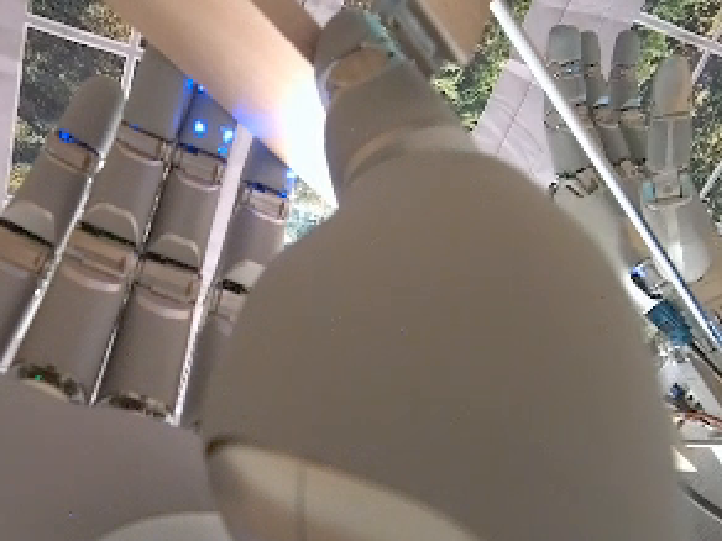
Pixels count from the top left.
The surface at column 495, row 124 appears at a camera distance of eighty centimetres.
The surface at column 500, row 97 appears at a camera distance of seventy-nine centimetres.
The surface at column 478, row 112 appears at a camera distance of seventy-eight centimetres.
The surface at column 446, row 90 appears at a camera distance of seventy-five centimetres.
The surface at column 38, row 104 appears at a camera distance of fifty-five centimetres.
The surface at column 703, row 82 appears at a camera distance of ninety-one centimetres.
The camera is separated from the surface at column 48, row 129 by fifty-seven centimetres.
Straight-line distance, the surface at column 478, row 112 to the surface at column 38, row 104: fifty-five centimetres.
